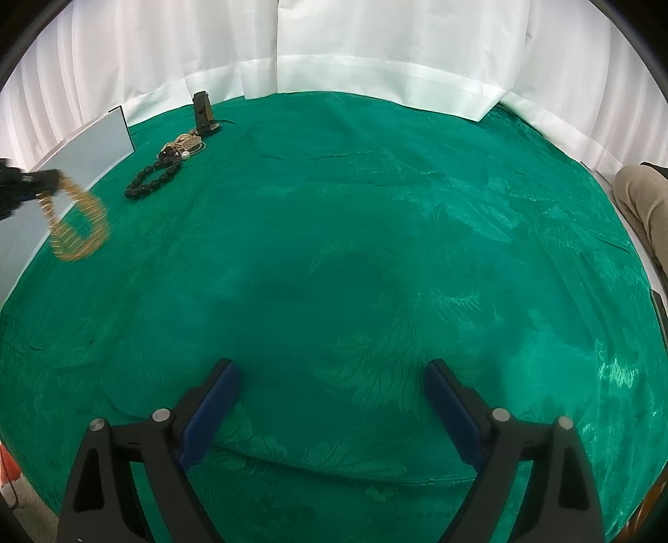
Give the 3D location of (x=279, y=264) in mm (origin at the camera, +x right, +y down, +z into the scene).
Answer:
(-29, -11, 141)

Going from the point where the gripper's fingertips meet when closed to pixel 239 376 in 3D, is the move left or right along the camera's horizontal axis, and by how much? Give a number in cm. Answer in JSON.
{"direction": "left", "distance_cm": 4.1}

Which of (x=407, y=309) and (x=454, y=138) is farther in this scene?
(x=454, y=138)

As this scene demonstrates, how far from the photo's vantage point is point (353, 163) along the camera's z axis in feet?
0.675

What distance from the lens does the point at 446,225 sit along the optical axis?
16.0cm

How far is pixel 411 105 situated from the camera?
34.8 cm

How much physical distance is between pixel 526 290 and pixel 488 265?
0.032 m

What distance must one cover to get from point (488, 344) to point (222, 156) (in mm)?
287

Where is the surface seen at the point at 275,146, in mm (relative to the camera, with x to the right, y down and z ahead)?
(-59, -146, 236)

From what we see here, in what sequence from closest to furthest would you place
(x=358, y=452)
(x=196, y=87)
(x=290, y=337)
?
1. (x=358, y=452)
2. (x=290, y=337)
3. (x=196, y=87)

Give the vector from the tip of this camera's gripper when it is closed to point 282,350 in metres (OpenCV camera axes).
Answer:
(-0.023, -0.007, -0.017)

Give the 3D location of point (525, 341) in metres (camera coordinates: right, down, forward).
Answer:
(0.109, 0.031, 0.111)

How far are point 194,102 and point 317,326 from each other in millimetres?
353

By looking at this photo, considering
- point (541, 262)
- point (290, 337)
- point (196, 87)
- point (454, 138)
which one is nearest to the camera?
point (290, 337)

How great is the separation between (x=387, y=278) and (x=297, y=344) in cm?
5.8

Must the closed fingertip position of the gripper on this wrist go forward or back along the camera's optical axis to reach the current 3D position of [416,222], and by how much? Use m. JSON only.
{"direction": "forward", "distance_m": 0.032}

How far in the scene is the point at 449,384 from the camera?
0.083 meters

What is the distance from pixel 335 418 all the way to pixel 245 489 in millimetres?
51

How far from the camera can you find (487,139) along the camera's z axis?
283 millimetres

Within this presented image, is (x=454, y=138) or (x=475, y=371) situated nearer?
(x=475, y=371)

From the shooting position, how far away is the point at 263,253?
0.145 m

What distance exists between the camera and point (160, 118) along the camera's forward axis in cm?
39.5

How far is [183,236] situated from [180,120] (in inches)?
15.34

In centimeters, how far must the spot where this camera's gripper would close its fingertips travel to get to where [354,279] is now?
4.1

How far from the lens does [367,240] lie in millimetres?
150

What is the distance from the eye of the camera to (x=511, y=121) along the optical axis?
37.3 cm
